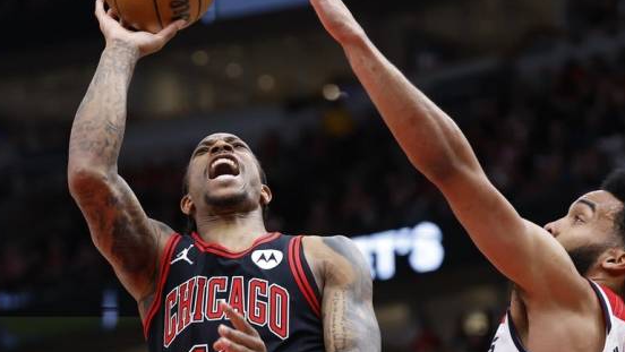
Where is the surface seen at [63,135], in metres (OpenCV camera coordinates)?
(-5.07, -0.83, 26.80)

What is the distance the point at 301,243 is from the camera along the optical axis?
479 centimetres

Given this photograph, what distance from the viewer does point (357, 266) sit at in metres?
4.71

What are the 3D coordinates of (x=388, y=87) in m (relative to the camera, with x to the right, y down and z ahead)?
(0.23, -0.26, 3.85)

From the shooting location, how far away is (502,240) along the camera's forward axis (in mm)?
3942

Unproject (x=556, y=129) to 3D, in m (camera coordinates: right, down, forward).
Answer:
(3.42, -0.65, 18.22)

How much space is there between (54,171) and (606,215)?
21759 mm

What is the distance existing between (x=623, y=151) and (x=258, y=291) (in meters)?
12.9

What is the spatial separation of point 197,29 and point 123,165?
11.0 feet

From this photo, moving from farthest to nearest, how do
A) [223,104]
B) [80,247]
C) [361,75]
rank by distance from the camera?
[223,104] → [80,247] → [361,75]

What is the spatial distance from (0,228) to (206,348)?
2061cm

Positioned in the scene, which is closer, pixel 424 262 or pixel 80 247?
pixel 424 262

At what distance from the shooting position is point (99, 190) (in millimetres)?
4575

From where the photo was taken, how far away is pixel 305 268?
15.4 ft

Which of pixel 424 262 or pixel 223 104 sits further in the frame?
pixel 223 104

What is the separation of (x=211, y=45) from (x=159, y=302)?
890 inches

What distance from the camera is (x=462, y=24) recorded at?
25.1 meters

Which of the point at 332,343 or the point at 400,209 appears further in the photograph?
the point at 400,209

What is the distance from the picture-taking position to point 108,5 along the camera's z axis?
17.1 ft

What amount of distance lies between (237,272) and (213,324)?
0.25 meters

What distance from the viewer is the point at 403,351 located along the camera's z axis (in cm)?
1843

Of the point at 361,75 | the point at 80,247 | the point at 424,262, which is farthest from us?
the point at 80,247

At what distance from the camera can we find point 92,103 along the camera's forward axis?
474cm
